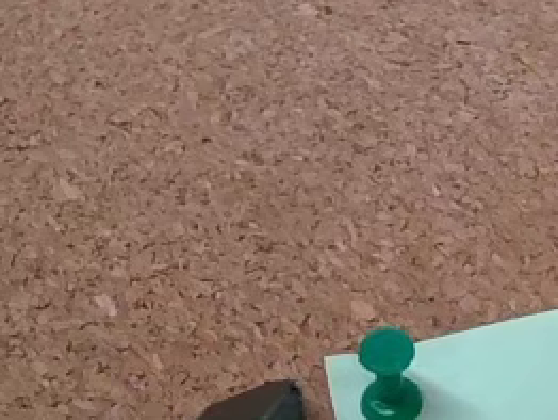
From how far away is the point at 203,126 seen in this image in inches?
5.66

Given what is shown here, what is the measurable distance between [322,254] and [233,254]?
0.01 metres

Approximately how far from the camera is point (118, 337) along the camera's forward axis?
11.4 centimetres

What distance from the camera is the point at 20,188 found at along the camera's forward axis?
137mm

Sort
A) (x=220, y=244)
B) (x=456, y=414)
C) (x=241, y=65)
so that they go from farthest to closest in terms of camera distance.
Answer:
(x=241, y=65), (x=220, y=244), (x=456, y=414)

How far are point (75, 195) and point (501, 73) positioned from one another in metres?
0.07

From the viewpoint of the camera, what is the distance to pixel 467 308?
0.11 metres

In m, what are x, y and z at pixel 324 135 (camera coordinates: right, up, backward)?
(0.008, 0.012, -0.140)

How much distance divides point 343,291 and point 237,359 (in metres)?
0.02

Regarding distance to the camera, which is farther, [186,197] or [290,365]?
[186,197]

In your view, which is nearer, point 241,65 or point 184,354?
point 184,354

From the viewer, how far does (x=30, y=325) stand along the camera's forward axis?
117 mm

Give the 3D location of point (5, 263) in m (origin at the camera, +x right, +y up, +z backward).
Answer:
(-0.039, -0.008, -0.126)

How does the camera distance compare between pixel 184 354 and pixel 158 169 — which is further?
pixel 158 169

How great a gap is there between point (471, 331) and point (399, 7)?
78 millimetres

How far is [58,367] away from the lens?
0.11 meters

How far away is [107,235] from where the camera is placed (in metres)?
0.13

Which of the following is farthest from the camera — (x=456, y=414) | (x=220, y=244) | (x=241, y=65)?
(x=241, y=65)

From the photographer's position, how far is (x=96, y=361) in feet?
0.37

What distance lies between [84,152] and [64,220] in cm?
1.5

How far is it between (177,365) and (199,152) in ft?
0.14

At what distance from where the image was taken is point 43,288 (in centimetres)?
12.1

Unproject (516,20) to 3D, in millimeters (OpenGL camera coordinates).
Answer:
(45, 35, -160)
